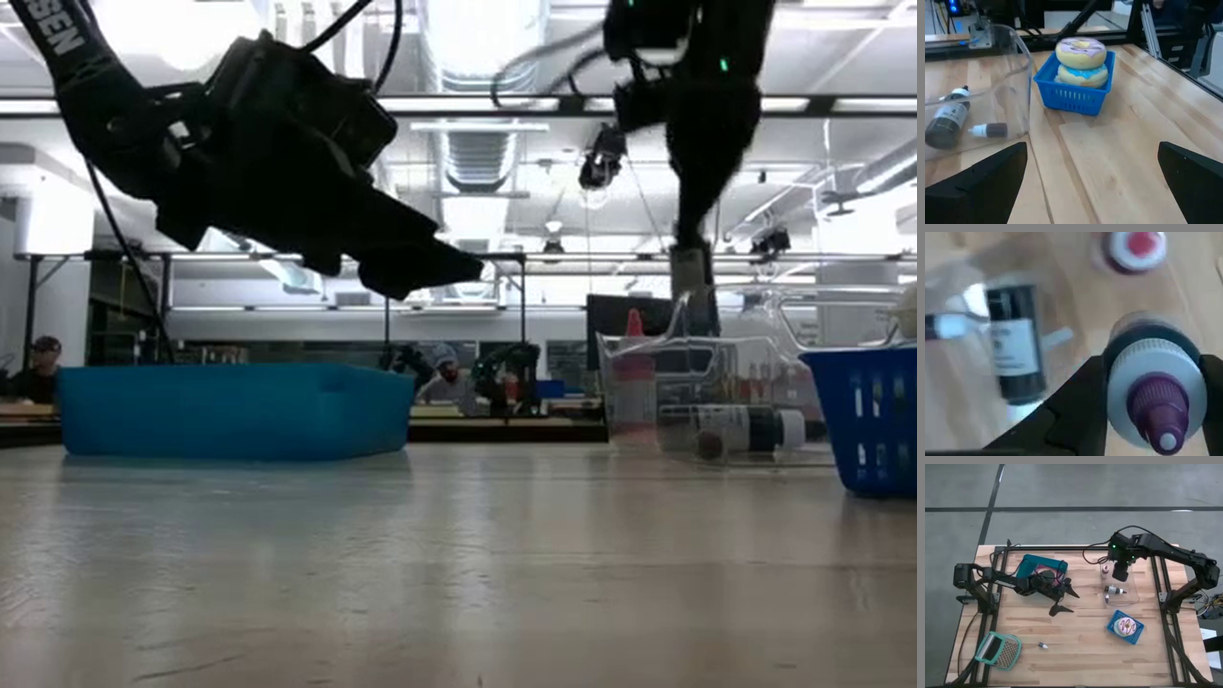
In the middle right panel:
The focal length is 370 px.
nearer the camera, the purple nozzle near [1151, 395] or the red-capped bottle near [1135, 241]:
the purple nozzle
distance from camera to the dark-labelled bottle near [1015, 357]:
246 mm
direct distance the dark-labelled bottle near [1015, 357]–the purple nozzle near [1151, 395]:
178 mm
